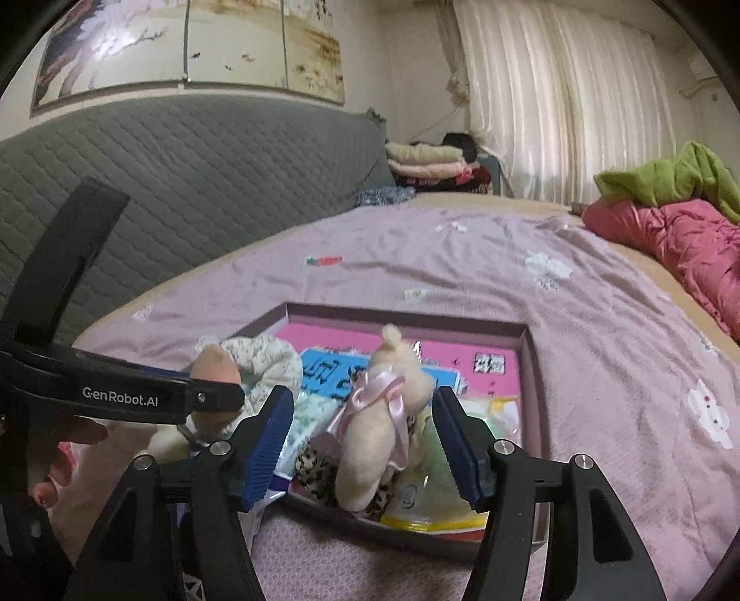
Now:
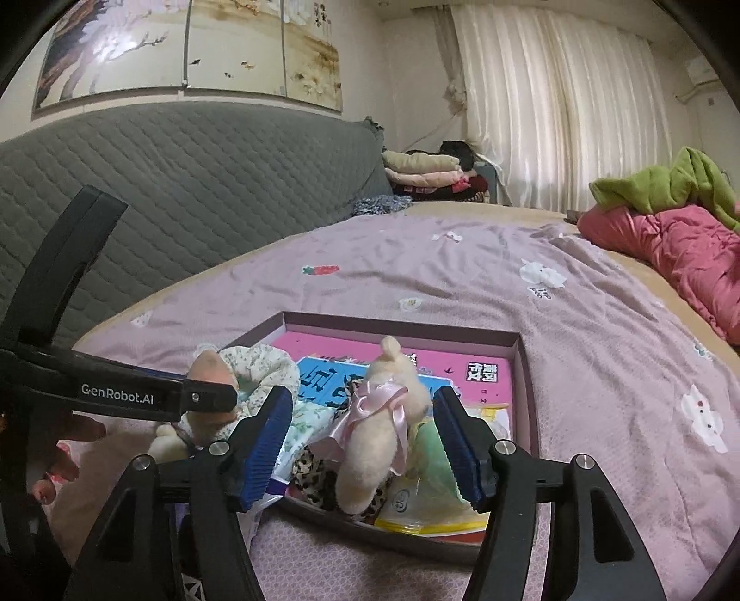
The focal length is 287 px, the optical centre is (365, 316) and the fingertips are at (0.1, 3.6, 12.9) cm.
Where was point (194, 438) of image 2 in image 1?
[198, 435]
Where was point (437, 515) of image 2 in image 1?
[445, 512]
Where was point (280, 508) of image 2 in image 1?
[283, 505]
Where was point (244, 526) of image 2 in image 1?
[245, 525]
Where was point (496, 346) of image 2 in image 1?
[503, 337]
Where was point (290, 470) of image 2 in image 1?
[293, 465]
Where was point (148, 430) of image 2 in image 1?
[152, 426]
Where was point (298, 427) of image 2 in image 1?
[301, 420]
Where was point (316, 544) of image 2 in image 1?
[320, 542]
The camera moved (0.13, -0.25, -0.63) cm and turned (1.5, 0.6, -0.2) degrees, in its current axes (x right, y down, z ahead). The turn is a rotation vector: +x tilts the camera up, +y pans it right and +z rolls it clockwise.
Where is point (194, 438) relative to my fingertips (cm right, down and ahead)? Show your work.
Same point in image 1: (198, 435)
Lens distortion: too large to triangulate
Estimated depth ≈ 16.2 cm
Right of the camera ≈ -12.0 cm
Down from the camera ≈ 8.6 cm
From the fingertips = (right, down, depth) - fingertips = (-12.0, 8.6, 16.2) - (0.1, 3.6, 12.9) = (-12.1, 5.0, 3.3) cm
Would the fingertips close on that exact spot? no
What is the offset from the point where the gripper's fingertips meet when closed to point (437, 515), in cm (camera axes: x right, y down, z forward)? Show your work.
Same point in image 1: (445, 512)
Lens distortion: too large to triangulate
Estimated depth ≈ 12.4 cm
Right of the camera ≈ 3.9 cm
Down from the camera ≈ 10.8 cm
From the fingertips = (right, down, depth) - fingertips = (3.9, 10.8, 12.4) - (0.1, 3.6, 12.9) = (3.8, 7.2, -0.5) cm
Would the fingertips close on that exact spot? no
